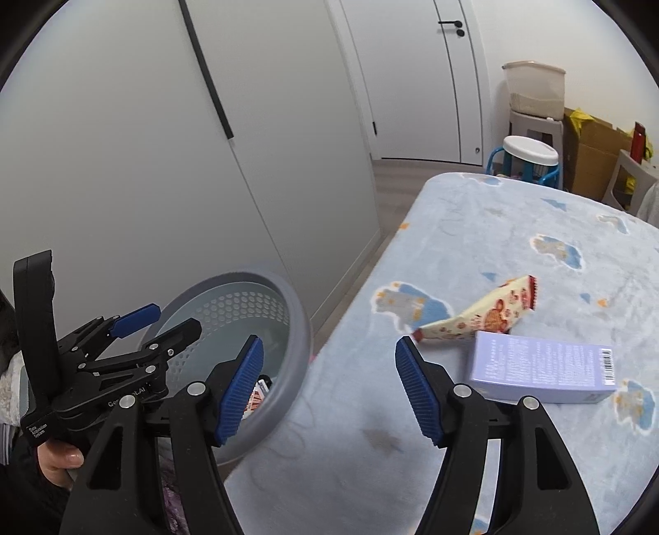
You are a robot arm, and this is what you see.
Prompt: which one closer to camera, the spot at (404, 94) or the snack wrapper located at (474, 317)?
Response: the snack wrapper located at (474, 317)

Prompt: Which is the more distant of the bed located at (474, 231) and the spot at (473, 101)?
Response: the spot at (473, 101)

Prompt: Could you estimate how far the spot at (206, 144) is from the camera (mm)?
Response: 384 mm

